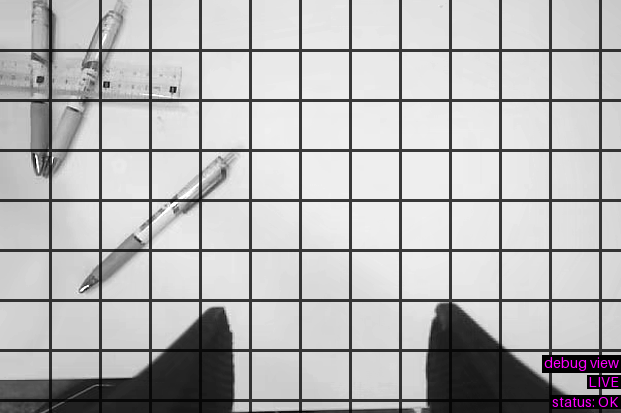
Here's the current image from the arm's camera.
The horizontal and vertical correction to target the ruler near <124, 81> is 149 mm to the left and 4 mm up.
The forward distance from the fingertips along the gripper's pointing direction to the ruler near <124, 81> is 300 mm.
